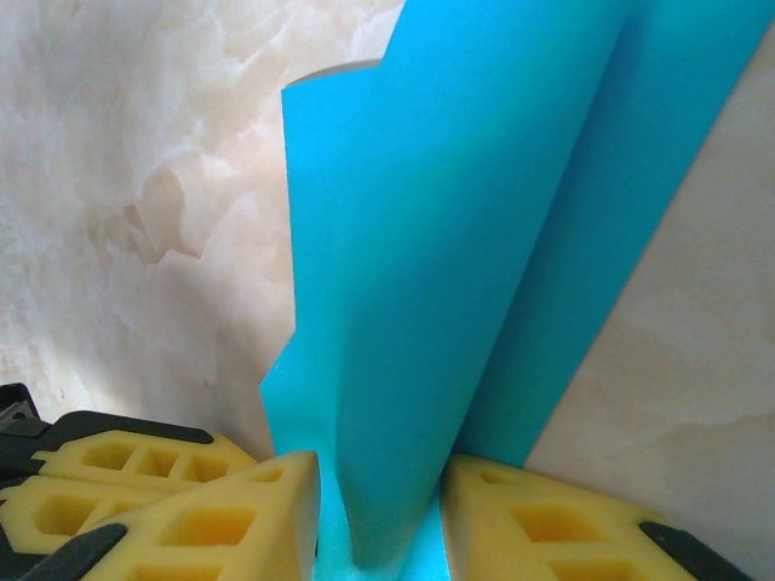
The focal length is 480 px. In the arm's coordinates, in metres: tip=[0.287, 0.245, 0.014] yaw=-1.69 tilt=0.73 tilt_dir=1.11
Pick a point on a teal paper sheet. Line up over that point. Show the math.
Teal paper sheet: pixel (429, 156)
Spot straight below the gripper: (391, 475)
Offset right in the image ≈ 0.014 m
Offset up in the image ≈ 0.059 m
Image right, in the arm's axes = (cos(yaw), sin(yaw)) = (cos(-1.69), sin(-1.69)) = (-0.119, -0.993)
Image up, in the arm's axes = (-sin(yaw), cos(yaw)) = (0.993, -0.119)
Move = offset right * image right + offset up * image up = 0.014 * (-0.119, -0.993) + 0.059 * (0.993, -0.119) = (0.057, -0.021) m
Target = tip + move = (0.287, 0.245) + (0.057, -0.021) = (0.344, 0.224) m
Length of the move = sqrt(0.057^2 + (-0.021)^2) = 0.061 m
Already lined up (within 0.02 m)? 0.061 >= 0.02, so no
